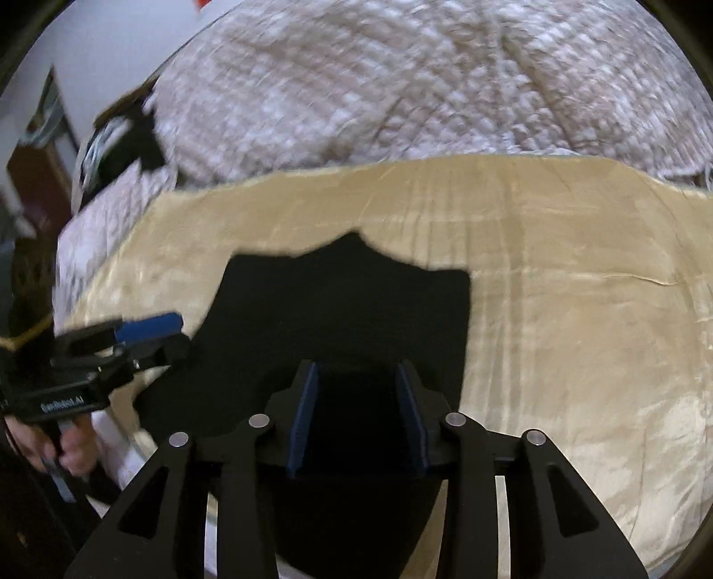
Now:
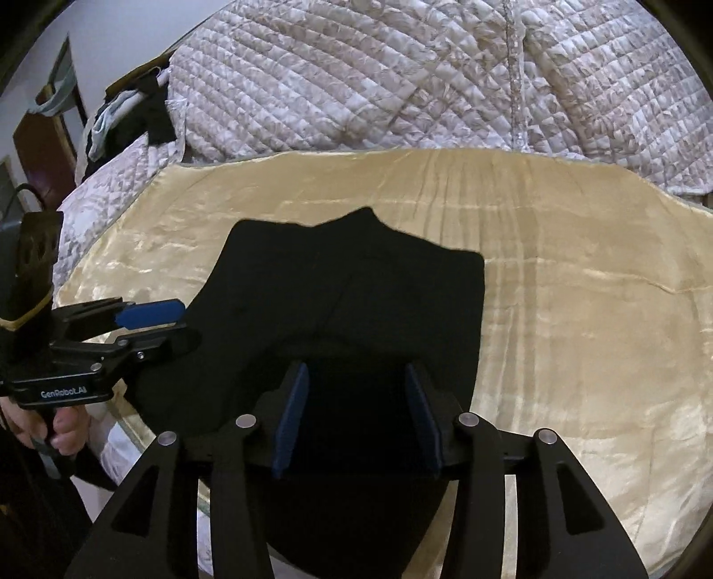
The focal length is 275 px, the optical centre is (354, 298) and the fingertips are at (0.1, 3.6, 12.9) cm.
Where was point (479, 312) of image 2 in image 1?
[465, 330]
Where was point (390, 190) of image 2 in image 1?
[377, 208]
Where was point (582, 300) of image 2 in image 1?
[568, 307]
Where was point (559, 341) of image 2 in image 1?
[544, 352]
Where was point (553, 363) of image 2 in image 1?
[539, 374]
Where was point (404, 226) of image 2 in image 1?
[392, 245]
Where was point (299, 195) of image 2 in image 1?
[291, 219]
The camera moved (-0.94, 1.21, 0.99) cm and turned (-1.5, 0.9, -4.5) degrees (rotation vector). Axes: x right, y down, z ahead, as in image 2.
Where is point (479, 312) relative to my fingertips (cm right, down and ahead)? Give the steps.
In image 1: (465, 330)
Lens distortion: too large to triangulate
Depth ~ 14.7 cm
Right of the camera ~ 7.2 cm
Down from the camera ~ 0.8 cm
From the fingertips = (right, down, depth) - fingertips = (7.2, 0.8, 14.7) - (0.1, 3.6, 12.9) = (7.1, -2.8, 1.8) cm
Would the fingertips close on that exact spot? no
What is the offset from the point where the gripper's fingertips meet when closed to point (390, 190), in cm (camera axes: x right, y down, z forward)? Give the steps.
In image 1: (377, 208)
Lens distortion: too large to triangulate
Depth ~ 28.2 cm
Right of the camera ~ 3.9 cm
Down from the camera ~ -11.8 cm
From the fingertips = (right, down, depth) - fingertips = (3.9, -11.8, 28.2) - (0.1, 3.6, 12.9) = (3.8, -15.4, 15.3) cm
Would the fingertips close on that exact spot? no
